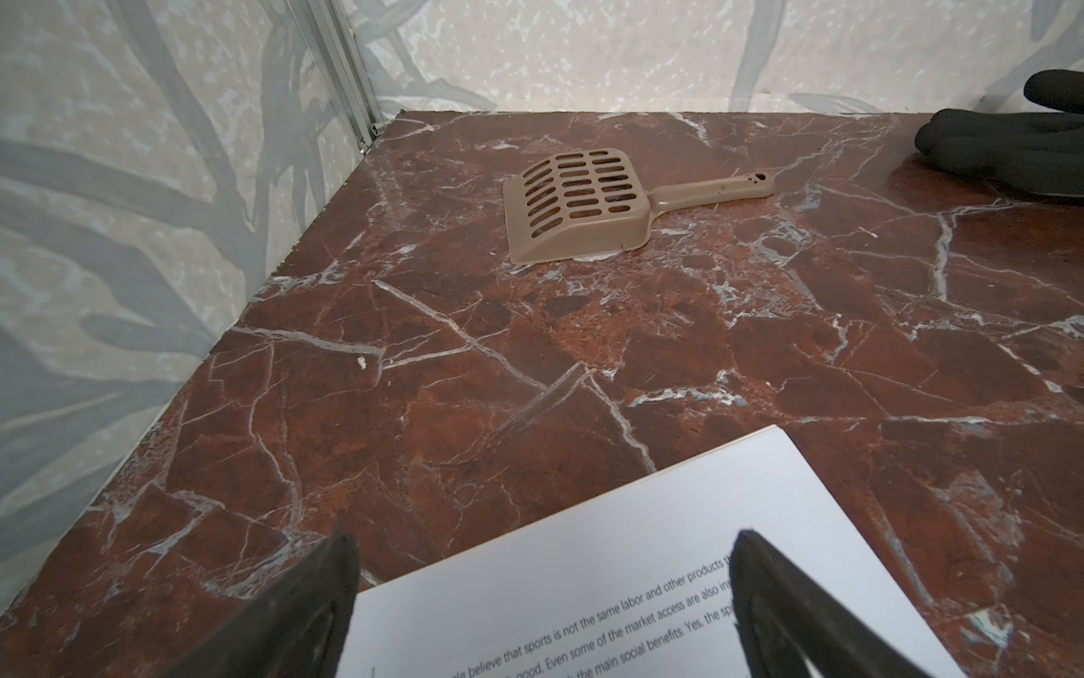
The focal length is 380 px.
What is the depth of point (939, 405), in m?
0.176
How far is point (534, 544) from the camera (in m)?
0.155
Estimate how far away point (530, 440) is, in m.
0.181
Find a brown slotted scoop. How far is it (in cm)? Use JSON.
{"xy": [581, 208], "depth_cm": 24.5}
